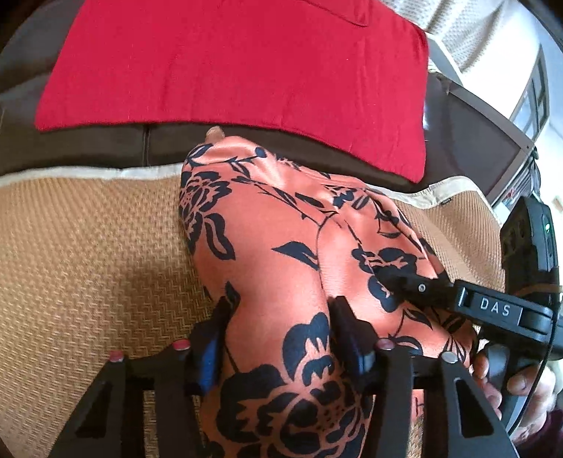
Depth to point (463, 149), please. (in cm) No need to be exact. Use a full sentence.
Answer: From the viewpoint of this photo, point (463, 149) is 59 centimeters away.
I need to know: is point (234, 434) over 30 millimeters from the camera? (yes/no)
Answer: Yes.
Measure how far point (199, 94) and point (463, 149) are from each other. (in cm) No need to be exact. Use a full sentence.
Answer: Between point (199, 94) and point (463, 149), the distance is 85 centimeters.
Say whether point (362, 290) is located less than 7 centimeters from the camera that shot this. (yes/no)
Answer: No.
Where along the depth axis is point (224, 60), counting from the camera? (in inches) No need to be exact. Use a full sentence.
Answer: From where the picture was taken, point (224, 60) is about 11 inches away.
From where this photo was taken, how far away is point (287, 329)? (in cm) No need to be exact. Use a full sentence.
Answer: Point (287, 329) has a depth from the camera of 8 centimeters.
